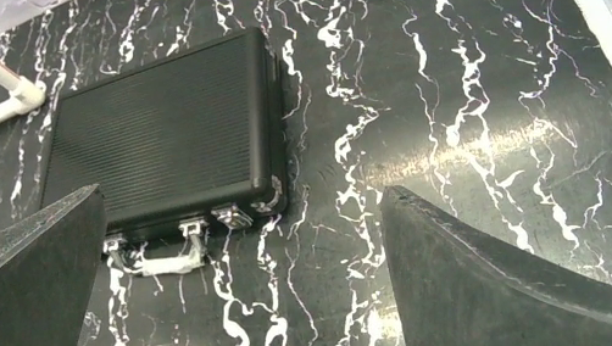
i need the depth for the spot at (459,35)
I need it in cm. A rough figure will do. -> About 54 cm.
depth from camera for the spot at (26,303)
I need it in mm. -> About 93 mm.
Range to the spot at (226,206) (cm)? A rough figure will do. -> About 51 cm.
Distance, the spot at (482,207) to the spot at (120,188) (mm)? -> About 355 mm.
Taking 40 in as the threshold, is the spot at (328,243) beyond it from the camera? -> No.
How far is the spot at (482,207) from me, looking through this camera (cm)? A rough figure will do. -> About 47 cm.
